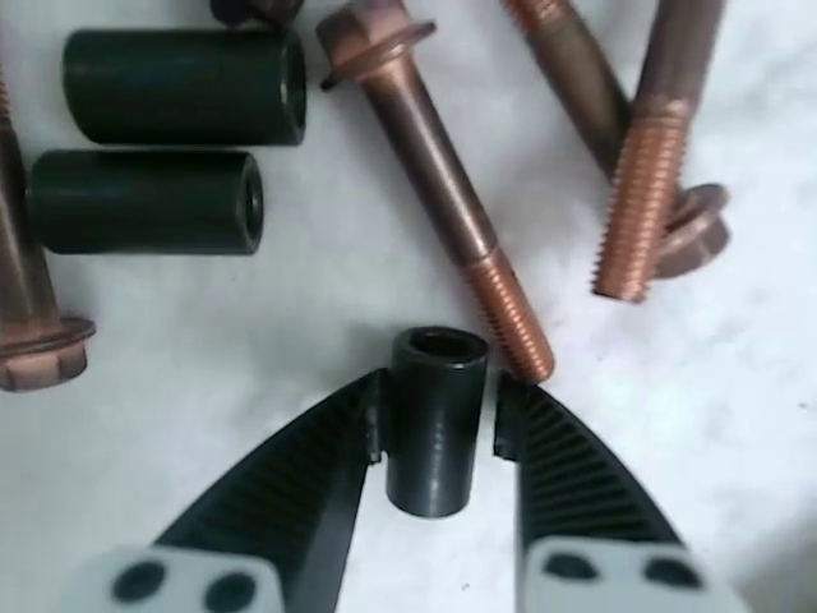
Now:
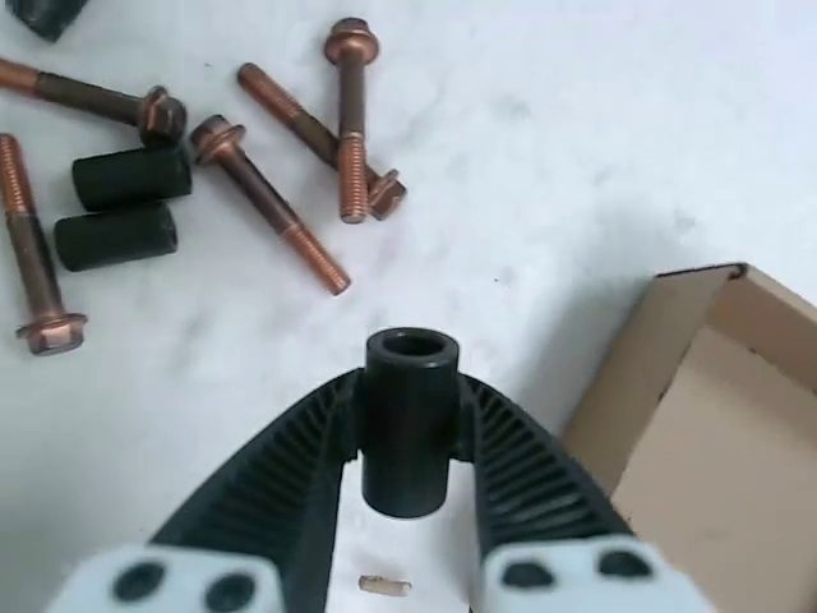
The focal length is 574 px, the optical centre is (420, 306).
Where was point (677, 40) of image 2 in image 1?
out of view
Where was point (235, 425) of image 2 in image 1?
hidden
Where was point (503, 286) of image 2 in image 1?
[809, 418]
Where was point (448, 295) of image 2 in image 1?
[710, 410]
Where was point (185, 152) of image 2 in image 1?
[301, 51]
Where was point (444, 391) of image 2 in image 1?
on the gripper
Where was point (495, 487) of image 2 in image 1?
on the gripper
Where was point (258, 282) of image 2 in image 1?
[390, 321]
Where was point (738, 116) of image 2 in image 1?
out of view
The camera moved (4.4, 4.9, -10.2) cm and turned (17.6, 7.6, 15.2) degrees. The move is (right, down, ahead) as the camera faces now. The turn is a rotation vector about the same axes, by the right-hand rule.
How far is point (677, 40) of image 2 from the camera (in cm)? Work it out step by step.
In image 1: out of view, so can't triangulate
Estimated depth ≈ 25.1 cm
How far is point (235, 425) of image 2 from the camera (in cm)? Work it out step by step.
In image 1: hidden, so can't triangulate
Estimated depth ≈ 20.6 cm
